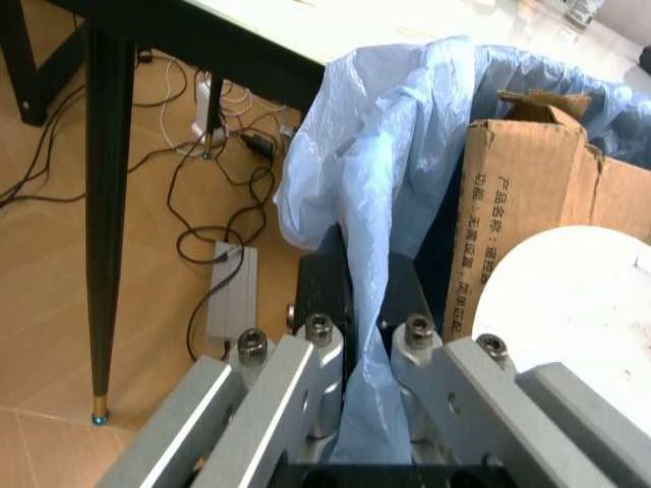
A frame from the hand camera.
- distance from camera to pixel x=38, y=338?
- The depth is 76.9 cm.
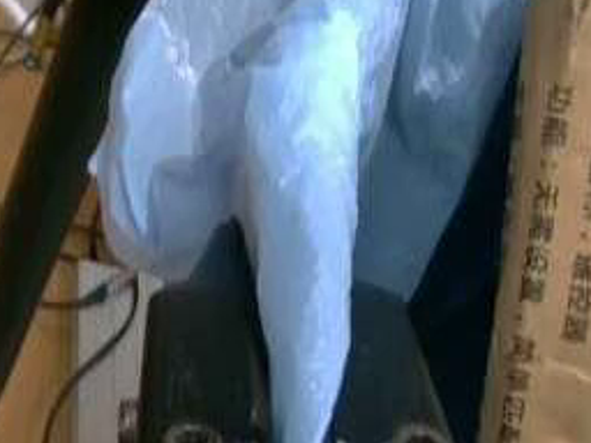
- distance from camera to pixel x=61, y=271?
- The depth is 103.7 cm.
